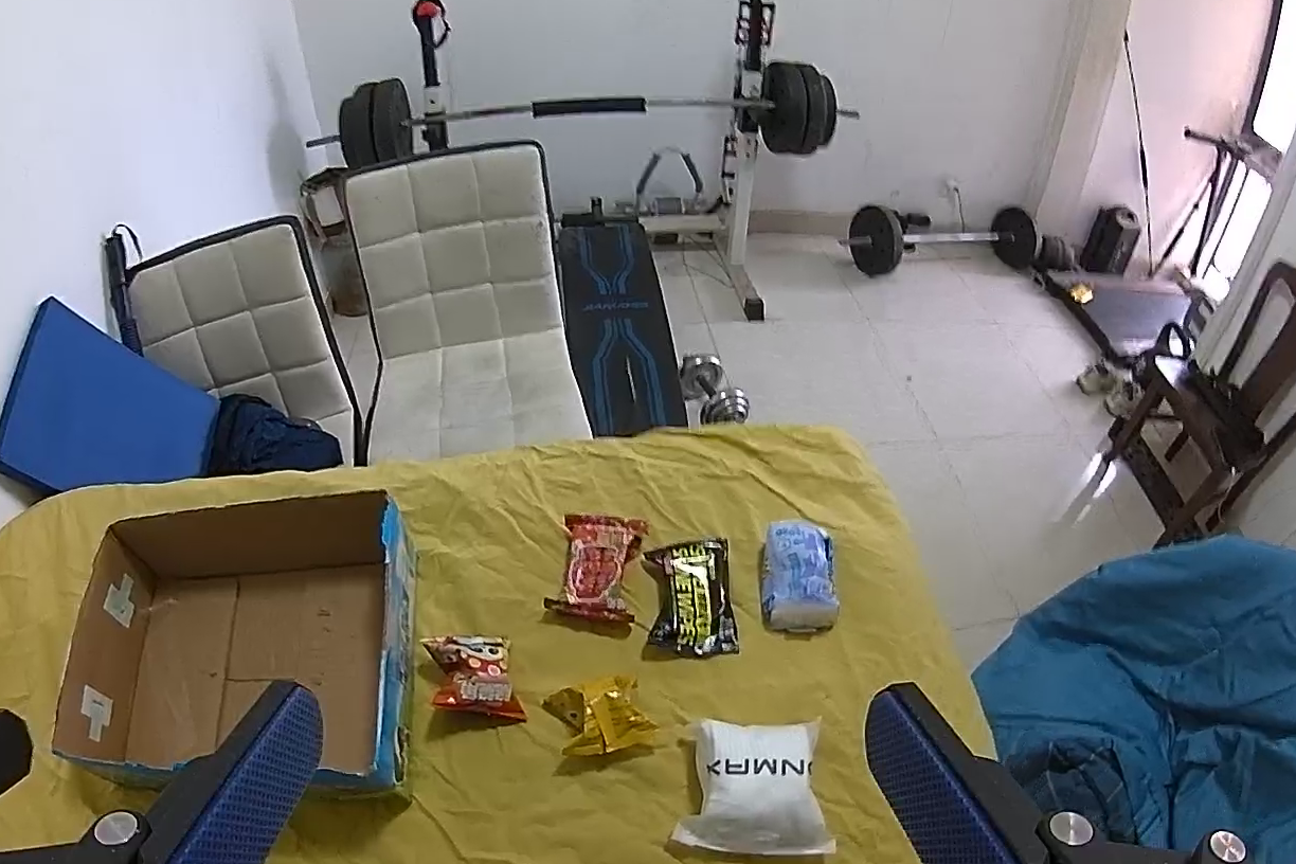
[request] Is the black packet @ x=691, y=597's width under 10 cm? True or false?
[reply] true
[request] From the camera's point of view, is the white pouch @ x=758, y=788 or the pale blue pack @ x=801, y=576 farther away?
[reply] The pale blue pack is the more distant one.
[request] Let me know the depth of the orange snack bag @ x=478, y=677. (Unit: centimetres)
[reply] Looks like 51.6 cm.
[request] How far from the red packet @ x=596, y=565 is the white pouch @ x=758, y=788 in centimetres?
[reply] Close to 25.4 cm.
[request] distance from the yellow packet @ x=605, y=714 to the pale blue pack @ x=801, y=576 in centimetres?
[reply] Estimated: 21.8 cm.
